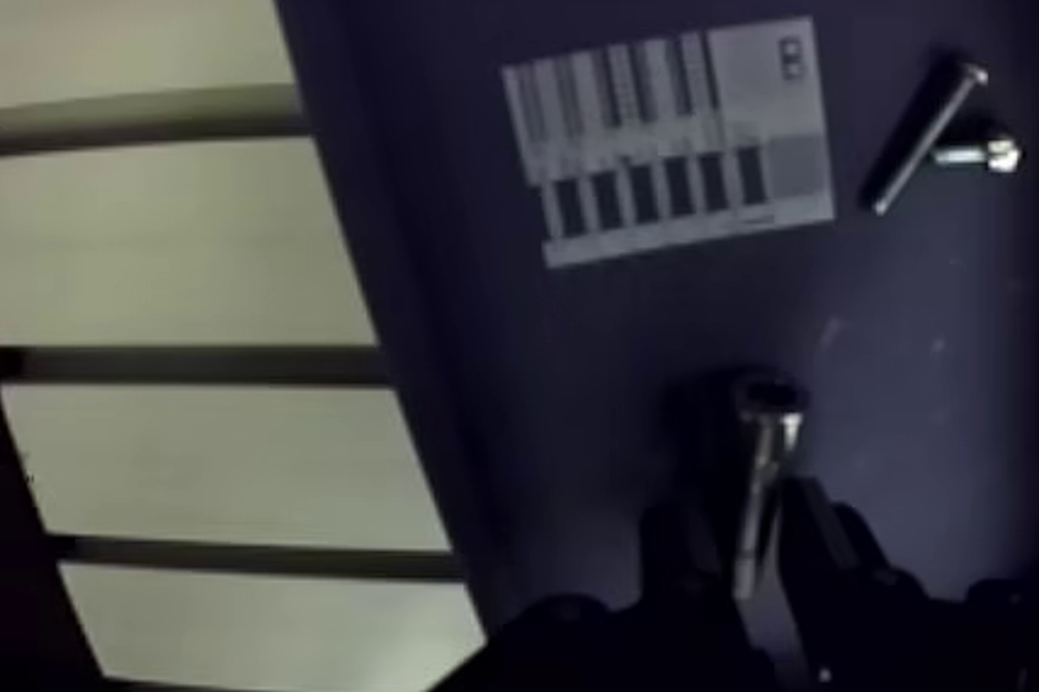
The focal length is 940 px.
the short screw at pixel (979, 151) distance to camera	14.2cm.
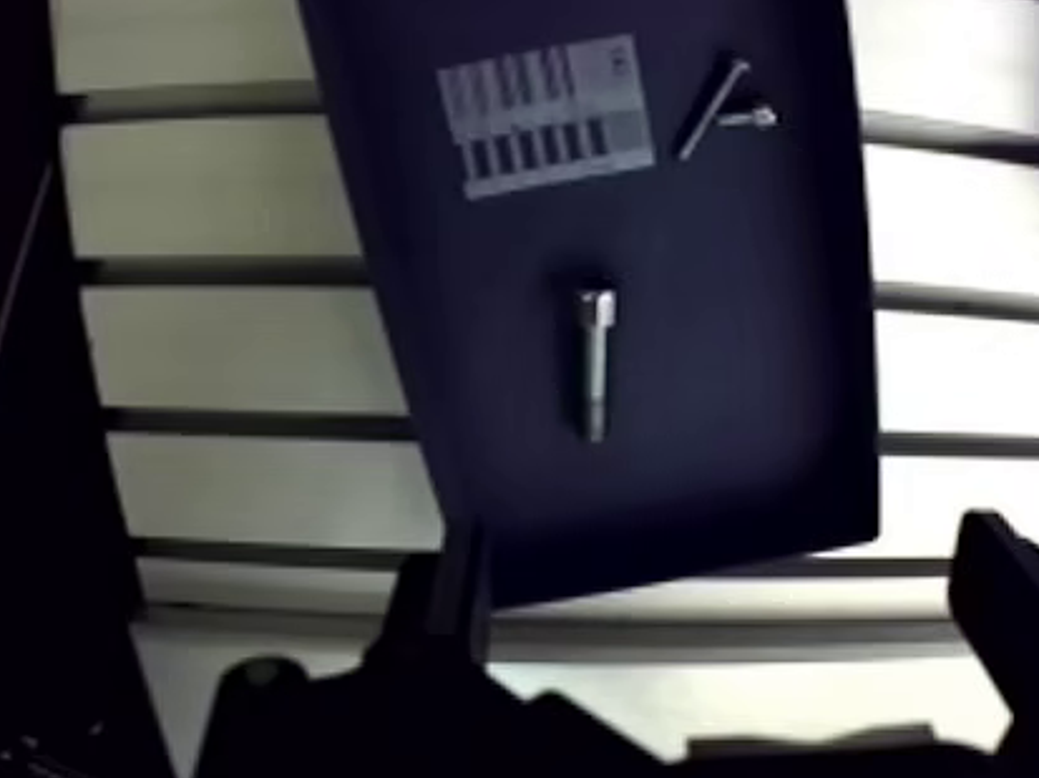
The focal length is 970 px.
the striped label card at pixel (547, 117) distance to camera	24.0cm.
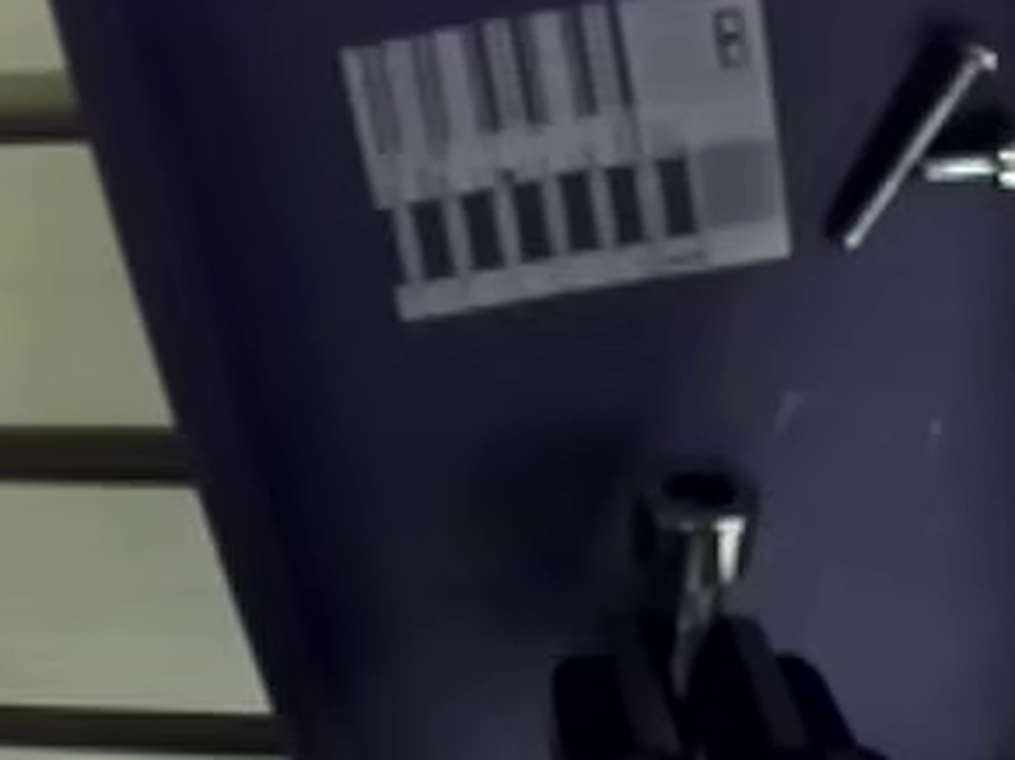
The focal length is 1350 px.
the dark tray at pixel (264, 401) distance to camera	17.3cm.
